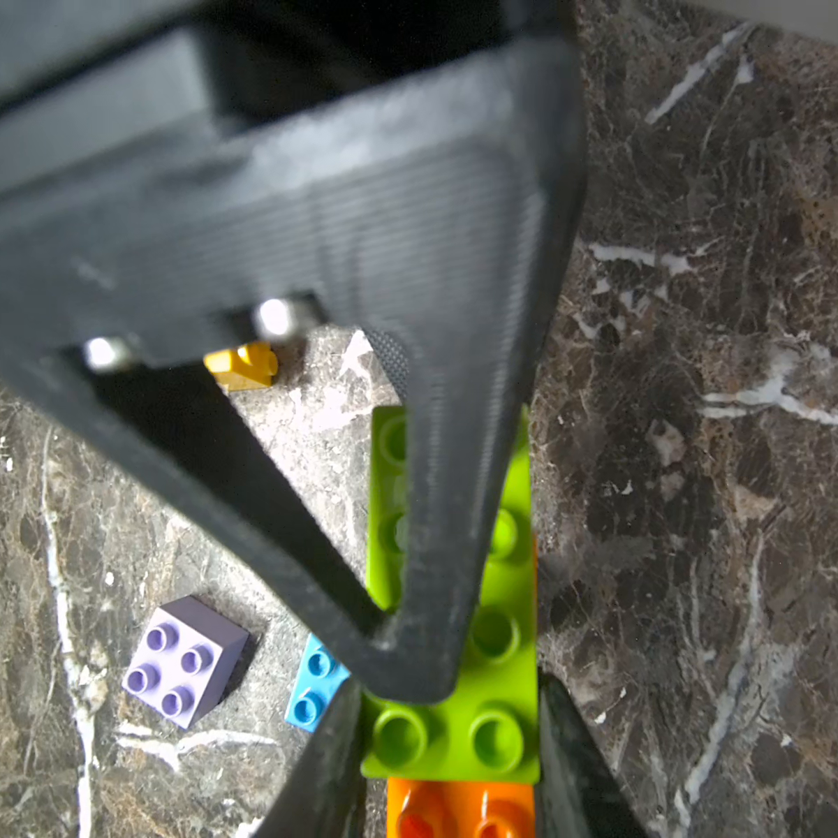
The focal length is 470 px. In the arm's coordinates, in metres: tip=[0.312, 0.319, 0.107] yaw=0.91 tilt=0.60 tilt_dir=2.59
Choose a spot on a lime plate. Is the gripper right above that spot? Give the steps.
Lime plate: at (448, 732)
Going straight down, the gripper lands at: (444, 699)
Error right in the picture ≈ 0.001 m
Error up in the picture ≈ 0.000 m
Picture right, in the arm's axes = (cos(yaw), sin(yaw)) = (cos(0.91), sin(0.91)) = (0.614, 0.790)
Picture up, in the arm's axes = (-sin(yaw), cos(yaw)) = (-0.790, 0.614)
Move = error right × picture right + error up × picture up = 0.001 × (0.614, 0.790) + 0.000 × (-0.790, 0.614) = (0.001, 0.001) m
Goal = tip + move = (0.312, 0.319) + (0.001, 0.001) = (0.313, 0.320) m
Length of the move = √(0.001² + 0.001²) = 0.001 m
Lined up (within 0.02 m)? 0.001 < 0.02, so yes
